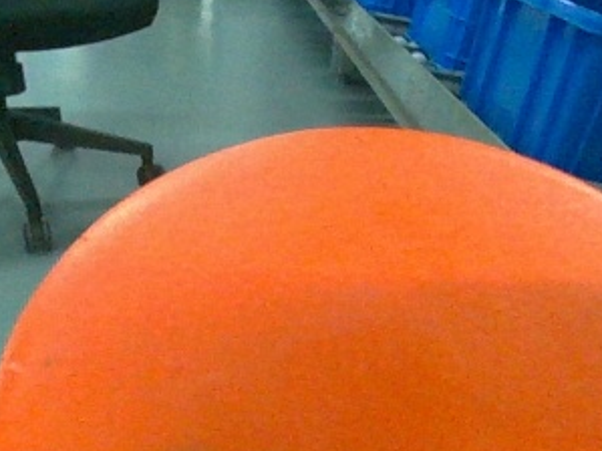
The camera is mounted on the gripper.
What distance is the spot at pixel [129, 176] from the camera at? Answer in a sentence. Answer: The distance between the lens and the spot at pixel [129, 176] is 1.826 m.
Please report the distance between the lens and the spot at pixel [27, 244]. Answer in a sentence. Answer: From the look of it, the spot at pixel [27, 244] is 1.435 m from the camera.
How far is the spot at pixel [512, 315] from me, looking through this camera? Answer in a sentence. Answer: In camera coordinates, the spot at pixel [512, 315] has a depth of 0.075 m.
How far does the camera sit from the spot at pixel [39, 220]? Answer in a sentence. Answer: The camera sees the spot at pixel [39, 220] at a depth of 1.439 m.
Compute the depth of the spot at pixel [391, 337] in camera coordinates. Answer in a sentence. Answer: From where the picture was taken, the spot at pixel [391, 337] is about 0.072 m away.
Does the gap between the lens and the spot at pixel [303, 290] exceed 0.03 m? Answer: Yes
Could you estimate how far the spot at pixel [574, 433] is from the camera? Answer in a sentence. Answer: The spot at pixel [574, 433] sits 0.069 m from the camera.
In three-dimensional space, how far apart are the spot at pixel [39, 220] and the spot at pixel [129, 176]? Answer in a sentence. Answer: As the crow flies, the spot at pixel [39, 220] to the spot at pixel [129, 176] is 0.409 m.
